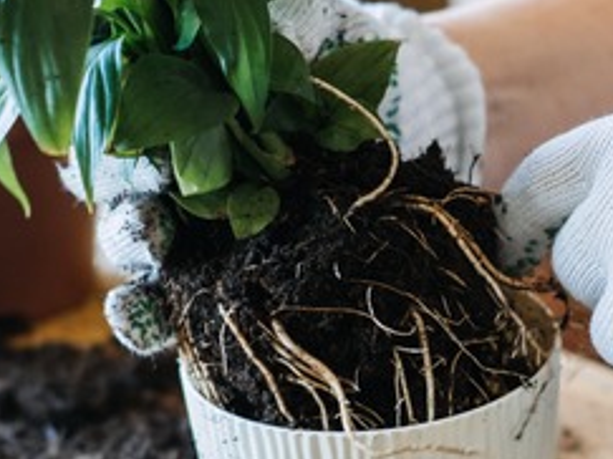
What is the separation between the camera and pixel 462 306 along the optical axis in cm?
85

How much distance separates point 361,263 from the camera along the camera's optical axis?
33.0 inches

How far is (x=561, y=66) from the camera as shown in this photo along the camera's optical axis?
1.09 m

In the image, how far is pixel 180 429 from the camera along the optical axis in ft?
3.82

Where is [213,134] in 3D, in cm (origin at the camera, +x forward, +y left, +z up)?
(82, 4, 4)

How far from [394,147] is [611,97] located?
280 mm

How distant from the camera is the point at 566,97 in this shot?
1.09 meters

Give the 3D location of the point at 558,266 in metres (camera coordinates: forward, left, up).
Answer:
(0.88, -0.12, -0.02)

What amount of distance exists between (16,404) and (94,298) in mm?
176

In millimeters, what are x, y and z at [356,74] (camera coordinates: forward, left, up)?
(888, -25, 76)

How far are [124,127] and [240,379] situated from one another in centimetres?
14

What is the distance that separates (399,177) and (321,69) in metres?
0.07

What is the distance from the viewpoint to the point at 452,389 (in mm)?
848

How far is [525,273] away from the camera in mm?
926

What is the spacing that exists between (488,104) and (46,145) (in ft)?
1.41

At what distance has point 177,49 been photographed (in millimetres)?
842

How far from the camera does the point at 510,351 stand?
870mm

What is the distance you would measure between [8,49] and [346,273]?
8.3 inches
